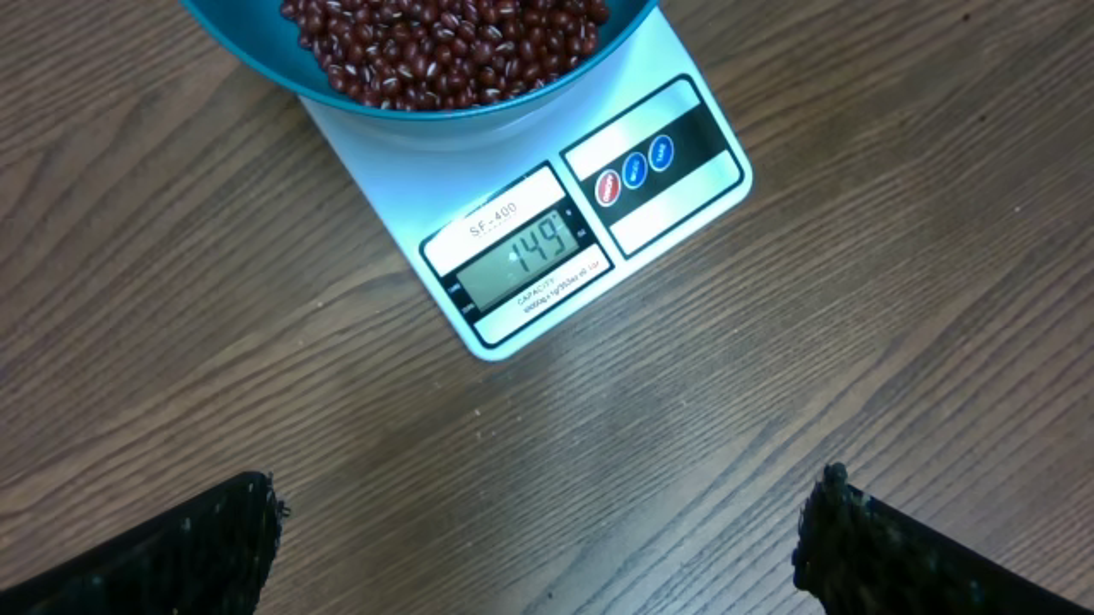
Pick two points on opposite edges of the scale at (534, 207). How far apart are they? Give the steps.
Physical span ~ 15.2 cm
Edges: (394, 235), (682, 46)
Span in pixels = sqrt((682 - 394)**2 + (235 - 46)**2) = 344 px
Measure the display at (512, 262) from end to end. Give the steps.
Physical span ~ 5.2 cm
Edges: (468, 292), (567, 227)
Span in pixels = sqrt((567 - 468)**2 + (292 - 227)**2) = 118 px
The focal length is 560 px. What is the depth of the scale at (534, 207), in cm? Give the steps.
Depth = focal length * physical span / span in pixels = 560 * 15.2 / 344 = 24.7 cm
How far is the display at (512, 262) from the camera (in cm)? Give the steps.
Depth = focal length * physical span / span in pixels = 560 * 5.2 / 118 = 24.7 cm
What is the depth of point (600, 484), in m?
0.266
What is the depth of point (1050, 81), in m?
0.281
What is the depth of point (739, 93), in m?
0.270
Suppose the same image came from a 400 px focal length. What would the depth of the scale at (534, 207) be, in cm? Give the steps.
Depth = focal length * physical span / span in pixels = 400 * 15.2 / 344 = 17.7 cm
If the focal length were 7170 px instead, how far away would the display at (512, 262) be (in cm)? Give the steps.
Depth = focal length * physical span / span in pixels = 7170 * 5.2 / 118 = 316.0 cm
